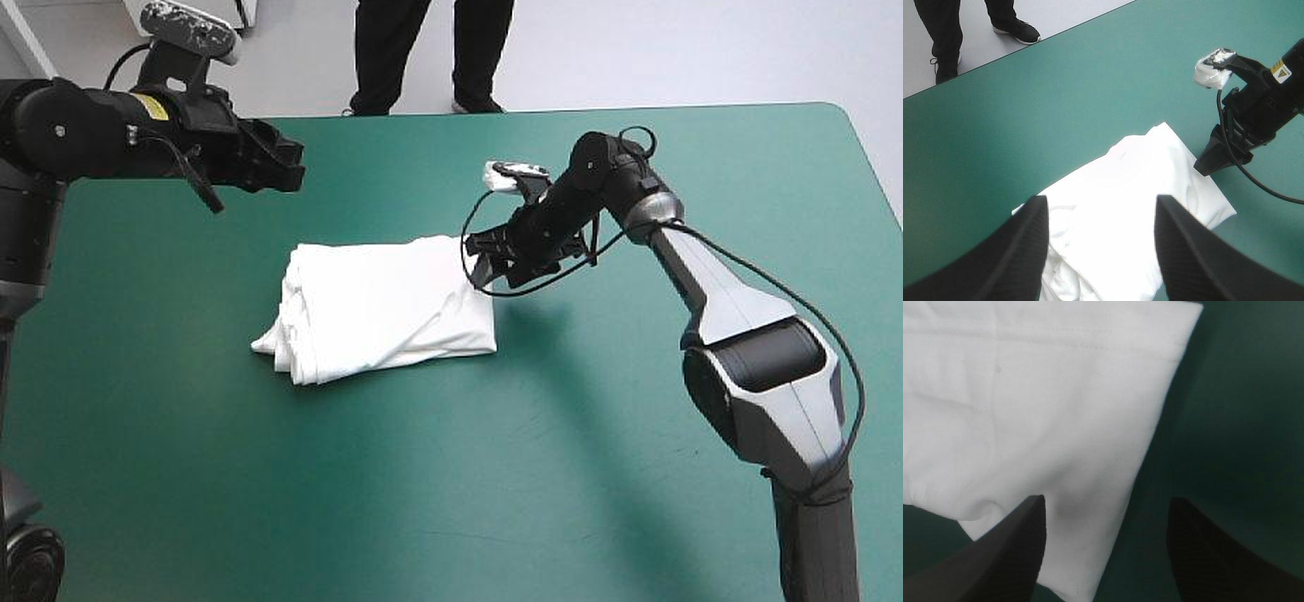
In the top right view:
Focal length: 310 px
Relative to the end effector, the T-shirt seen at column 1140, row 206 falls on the right.
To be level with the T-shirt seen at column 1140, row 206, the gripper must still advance 28.1 centimeters.
